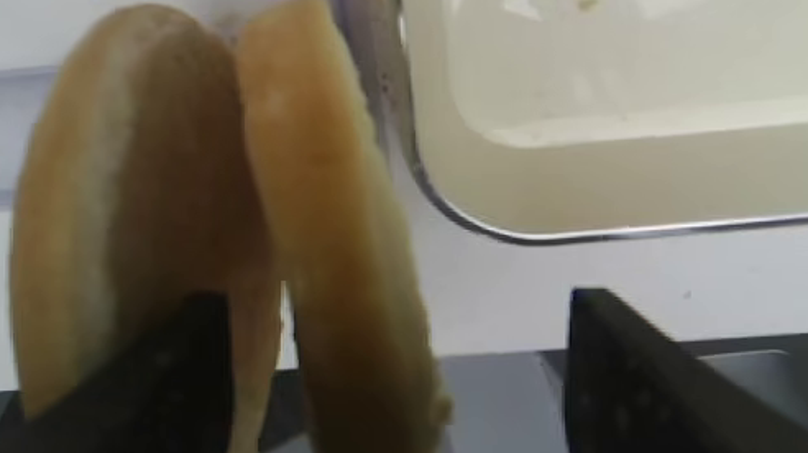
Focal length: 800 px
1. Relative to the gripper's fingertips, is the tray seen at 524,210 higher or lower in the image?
higher
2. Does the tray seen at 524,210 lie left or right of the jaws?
right
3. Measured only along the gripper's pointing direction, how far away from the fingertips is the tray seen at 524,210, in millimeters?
62mm
